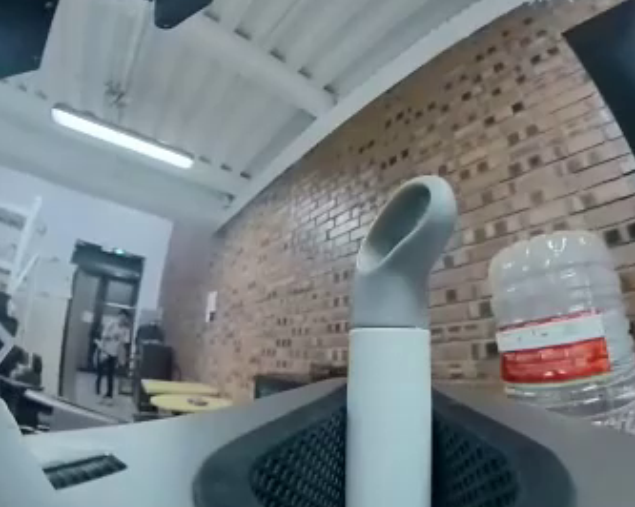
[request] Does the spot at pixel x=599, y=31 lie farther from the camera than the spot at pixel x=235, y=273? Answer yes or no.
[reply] no
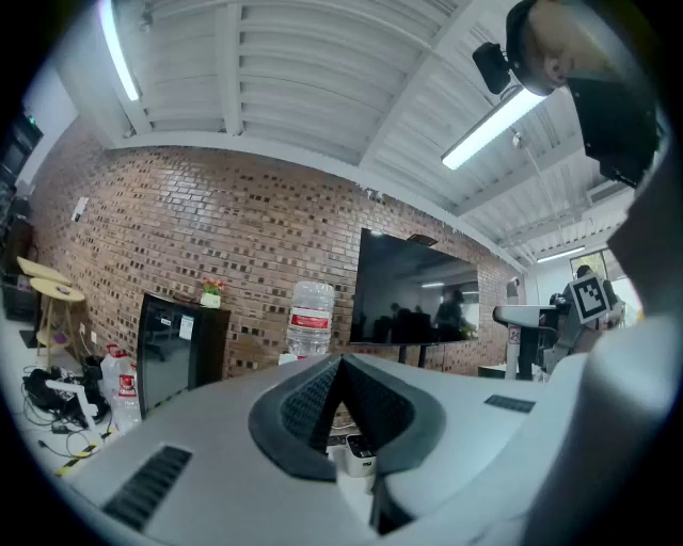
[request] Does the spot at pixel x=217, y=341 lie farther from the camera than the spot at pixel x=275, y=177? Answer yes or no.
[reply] no
